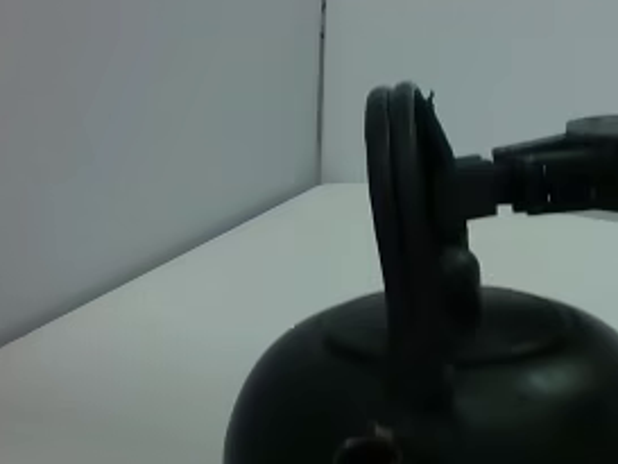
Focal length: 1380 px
### If I'm looking through this camera, how far away is the spot at x=458, y=100? Measure in meters.
0.856

### What distance separates the handle at x=399, y=182 from the camera? Measure in meters.
0.384

### Is the spot at x=465, y=458 further away from the camera than the spot at x=48, y=157?
no

